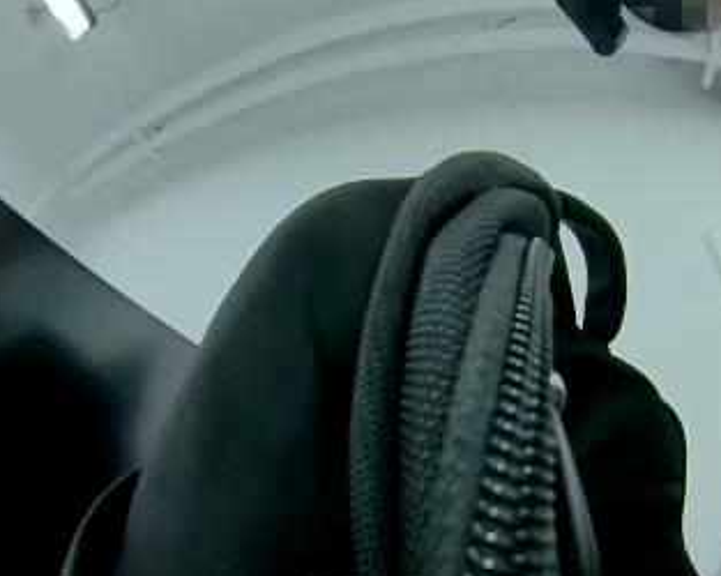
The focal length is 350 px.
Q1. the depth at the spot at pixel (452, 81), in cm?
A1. 176.5 cm

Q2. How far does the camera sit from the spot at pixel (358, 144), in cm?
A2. 158.6 cm

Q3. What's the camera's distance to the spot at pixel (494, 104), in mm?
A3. 1489 mm

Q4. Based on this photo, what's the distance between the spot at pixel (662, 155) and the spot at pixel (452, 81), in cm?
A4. 111.1 cm

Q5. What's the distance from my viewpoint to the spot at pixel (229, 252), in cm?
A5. 138.3 cm

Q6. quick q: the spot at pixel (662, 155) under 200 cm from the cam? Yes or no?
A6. yes

